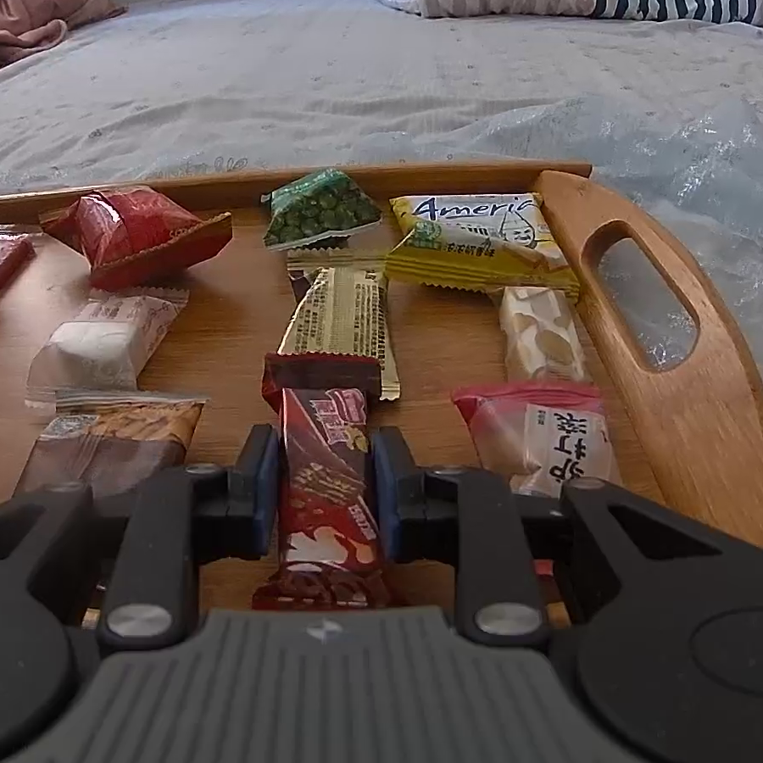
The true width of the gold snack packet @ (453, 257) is 2.1 cm.
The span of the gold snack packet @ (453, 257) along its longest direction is 7.1 cm.
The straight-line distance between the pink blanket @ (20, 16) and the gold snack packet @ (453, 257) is 124.1 cm.
